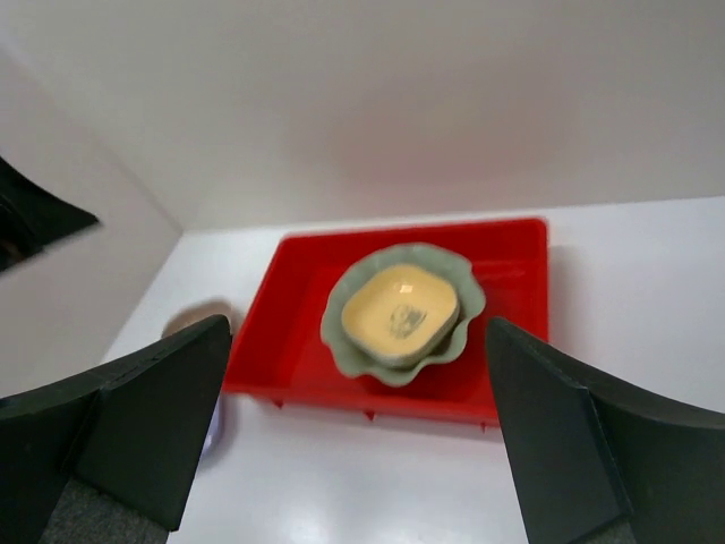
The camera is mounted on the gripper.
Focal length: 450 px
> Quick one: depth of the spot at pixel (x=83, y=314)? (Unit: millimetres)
~826 millimetres
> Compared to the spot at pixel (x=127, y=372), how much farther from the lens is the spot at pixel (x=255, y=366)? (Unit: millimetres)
~577 millimetres
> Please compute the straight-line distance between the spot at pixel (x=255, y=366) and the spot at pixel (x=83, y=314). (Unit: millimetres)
~403 millimetres
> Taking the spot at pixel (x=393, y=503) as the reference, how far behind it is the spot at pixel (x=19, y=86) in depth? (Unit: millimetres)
~223 millimetres
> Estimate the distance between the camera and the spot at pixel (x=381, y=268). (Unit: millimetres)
~679 millimetres
